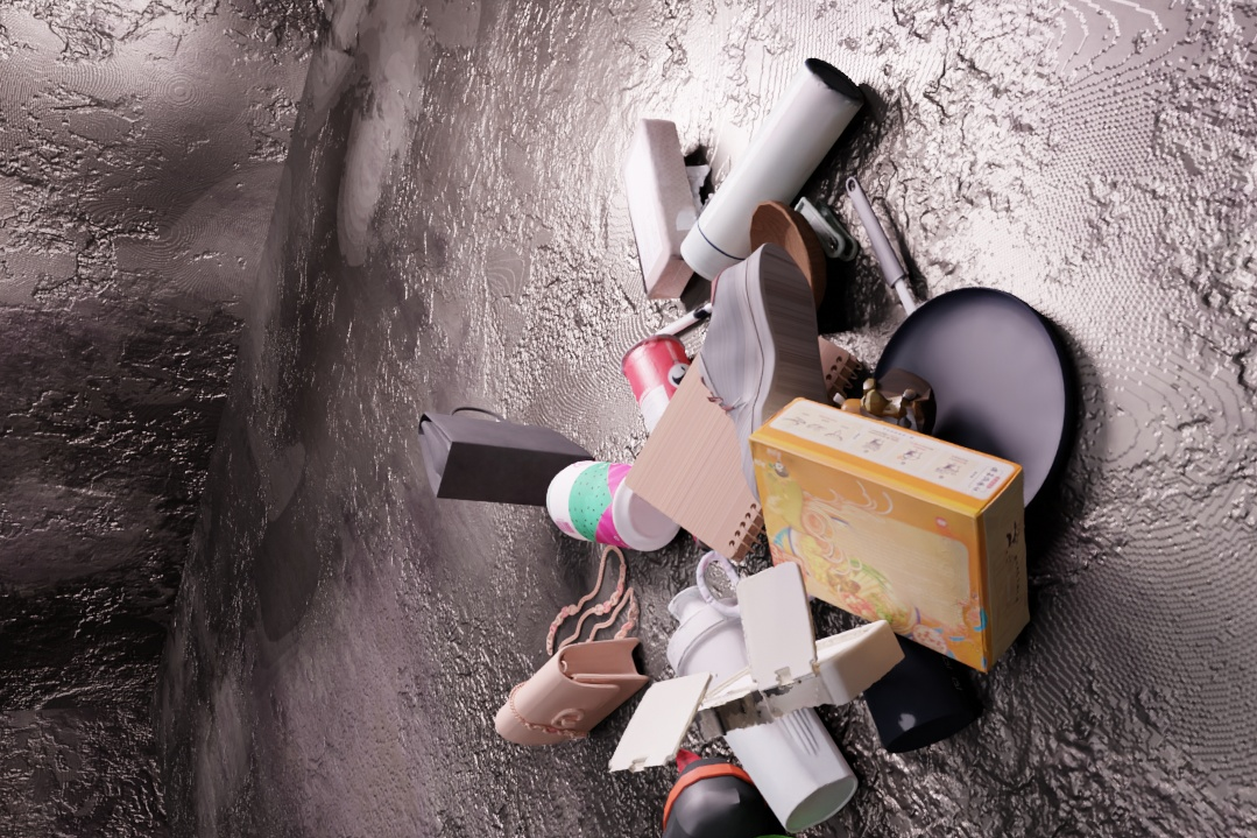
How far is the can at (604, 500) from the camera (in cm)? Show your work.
Edge pixels: (546, 499), (679, 525)
Physical span across the view ≈ 14.7 cm
Apparent span = √((679 - 546)² + (525 - 499)²) = 136 px
Focal length ≈ 1070 px
Distance = focal length · physical span / apparent span = 1070 · 14.7 / 136 = 115.7 cm
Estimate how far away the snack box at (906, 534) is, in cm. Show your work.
Edge pixels: (751, 456), (1027, 578)
Physical span across the view ≈ 22.2 cm
Apparent span = √((1027 - 751)² + (578 - 456)²) = 302 px
Distance = focal length · physical span / apparent span = 1070 · 22.2 / 302 = 78.7 cm
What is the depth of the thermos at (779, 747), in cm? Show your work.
Edge pixels: (677, 594), (834, 816)
Physical span across the view ≈ 23.9 cm
Apparent span = √((834 - 677)² + (816 - 594)²) = 272 px
Distance = focal length · physical span / apparent span = 1070 · 23.9 / 272 = 94.0 cm
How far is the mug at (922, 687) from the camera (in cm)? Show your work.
Edge pixels: (898, 637), (941, 740)
Physical span across the view ≈ 8.6 cm
Apparent span = √((941 - 898)² + (740 - 637)²) = 112 px
Distance = focal length · physical span / apparent span = 1070 · 8.6 / 112 = 82.2 cm
